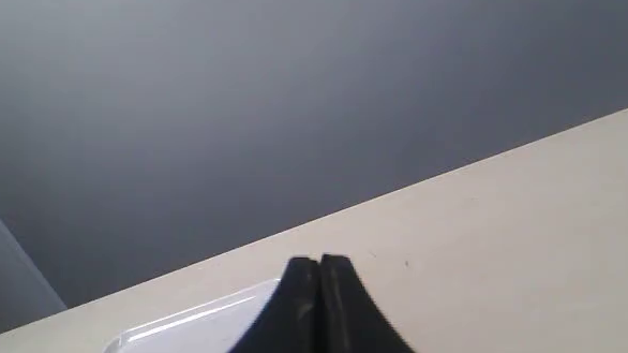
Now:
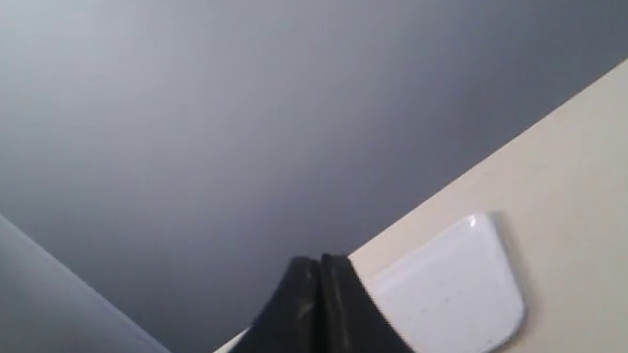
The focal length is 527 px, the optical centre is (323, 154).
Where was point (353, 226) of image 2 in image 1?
[267, 213]
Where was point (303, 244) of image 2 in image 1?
[213, 216]
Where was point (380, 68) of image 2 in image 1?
[340, 69]
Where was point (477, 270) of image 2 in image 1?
[378, 286]
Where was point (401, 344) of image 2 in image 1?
on the gripper
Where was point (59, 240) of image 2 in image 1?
out of view
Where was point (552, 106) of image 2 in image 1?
[482, 155]
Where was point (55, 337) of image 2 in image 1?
out of view
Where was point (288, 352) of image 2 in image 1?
on the gripper
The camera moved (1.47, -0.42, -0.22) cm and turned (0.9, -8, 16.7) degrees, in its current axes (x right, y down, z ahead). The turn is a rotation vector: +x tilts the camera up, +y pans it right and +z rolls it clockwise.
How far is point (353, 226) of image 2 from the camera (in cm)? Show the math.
Same point in image 1: (267, 213)
Lens distortion: small
Without the rotation = (267, 213) rotated by (-0.9, 8, -16.7) degrees = (360, 224)
Shift in x = 360 − 353 = 7 px, too small to triangulate
Depth by eye ≈ 102.9 cm
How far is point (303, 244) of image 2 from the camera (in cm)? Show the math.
Same point in image 1: (213, 216)
Lens distortion: small
Without the rotation = (213, 216) rotated by (-0.9, 8, -16.7) degrees = (310, 241)
Shift in x = 310 − 303 = 7 px, too small to triangulate
Depth by eye ≈ 105.4 cm
